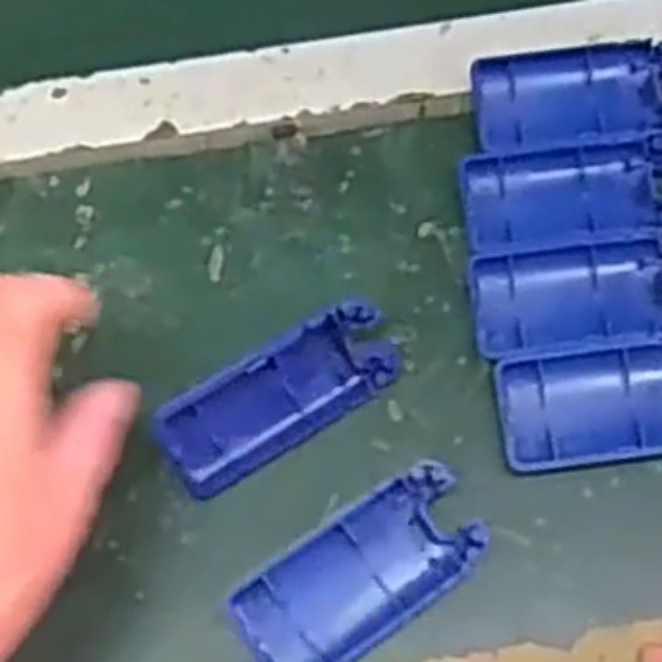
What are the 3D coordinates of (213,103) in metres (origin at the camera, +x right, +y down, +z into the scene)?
(-0.051, -0.100, 0.537)

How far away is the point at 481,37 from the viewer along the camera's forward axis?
1.766 feet

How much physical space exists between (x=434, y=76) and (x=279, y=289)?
11.9 cm

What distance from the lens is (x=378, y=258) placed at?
1.670 ft

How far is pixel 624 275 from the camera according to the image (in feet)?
1.611

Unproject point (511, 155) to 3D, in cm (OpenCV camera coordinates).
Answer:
(7.7, -7.5, 51.3)

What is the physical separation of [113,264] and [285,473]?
0.385 feet

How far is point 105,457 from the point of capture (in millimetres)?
423

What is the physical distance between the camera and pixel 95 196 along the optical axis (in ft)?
1.735

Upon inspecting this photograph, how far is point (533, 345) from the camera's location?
1.574 ft

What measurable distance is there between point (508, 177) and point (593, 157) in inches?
1.46

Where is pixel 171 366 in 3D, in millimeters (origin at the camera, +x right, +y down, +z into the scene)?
(-64, 14, 503)

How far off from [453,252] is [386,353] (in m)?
0.055

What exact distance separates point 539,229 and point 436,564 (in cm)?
14.4

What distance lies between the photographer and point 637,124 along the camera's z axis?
51.8 centimetres

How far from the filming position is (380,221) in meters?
0.515

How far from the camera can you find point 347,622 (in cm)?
45.9
